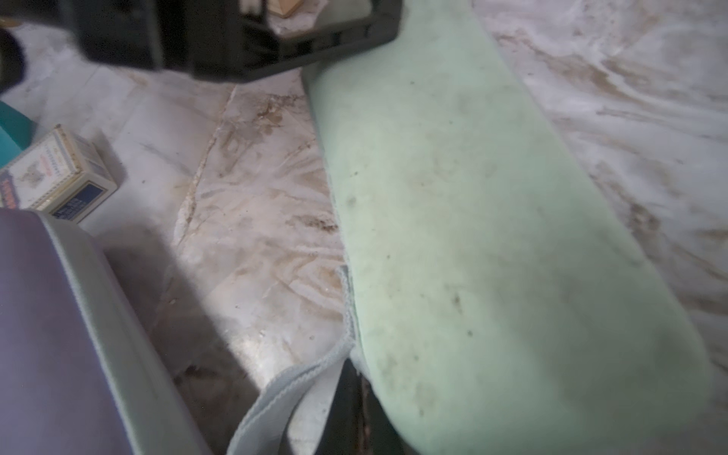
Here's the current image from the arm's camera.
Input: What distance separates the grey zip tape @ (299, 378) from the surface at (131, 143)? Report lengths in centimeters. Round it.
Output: About 19 centimeters.
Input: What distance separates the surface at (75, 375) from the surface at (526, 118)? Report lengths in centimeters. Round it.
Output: About 19 centimeters.
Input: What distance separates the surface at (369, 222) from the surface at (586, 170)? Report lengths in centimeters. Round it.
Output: About 10 centimeters.
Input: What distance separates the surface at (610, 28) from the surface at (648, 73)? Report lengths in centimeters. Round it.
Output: About 4 centimeters.
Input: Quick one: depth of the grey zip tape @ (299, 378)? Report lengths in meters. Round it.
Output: 0.10 meters or so.
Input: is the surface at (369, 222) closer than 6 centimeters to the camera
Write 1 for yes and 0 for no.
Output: 0
